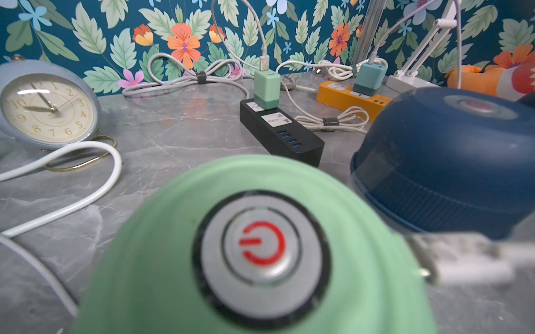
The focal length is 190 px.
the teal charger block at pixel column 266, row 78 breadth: 4.0 centimeters
